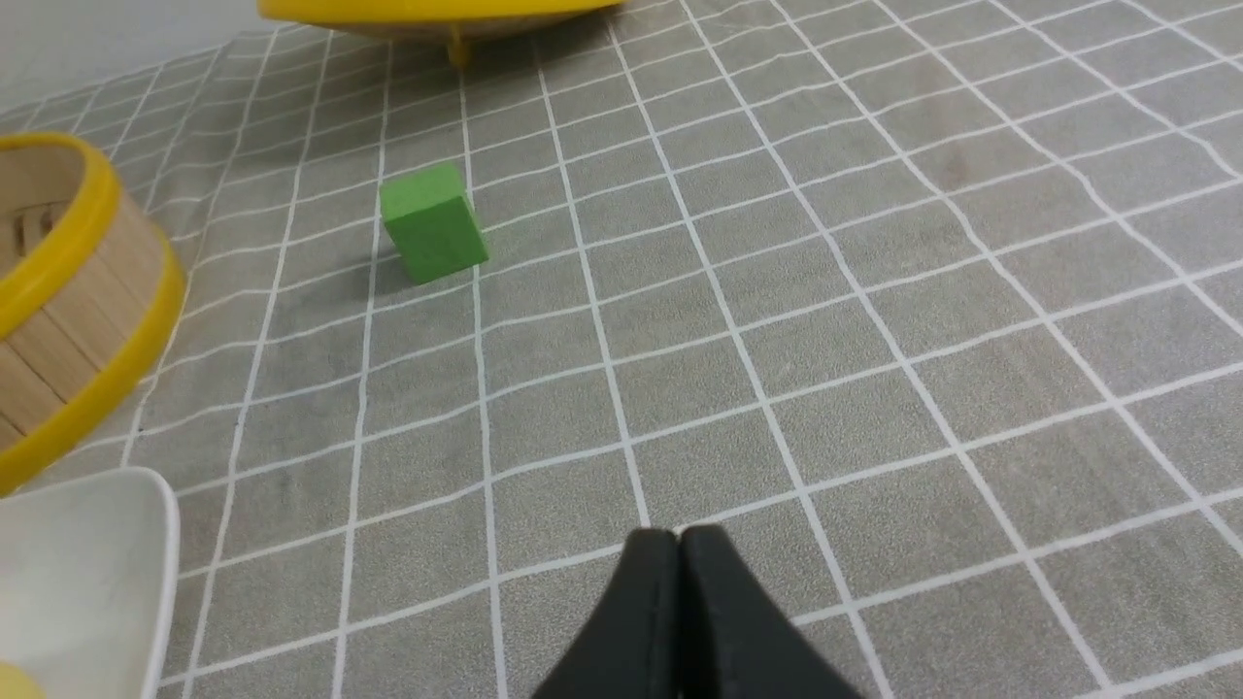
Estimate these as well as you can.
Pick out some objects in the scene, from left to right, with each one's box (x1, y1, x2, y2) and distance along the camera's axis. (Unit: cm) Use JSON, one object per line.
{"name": "wooden basket", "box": [0, 133, 185, 494], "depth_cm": 37.0}
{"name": "white tray", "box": [0, 468, 180, 699], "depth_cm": 29.9}
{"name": "green block", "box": [380, 163, 488, 283], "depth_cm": 37.8}

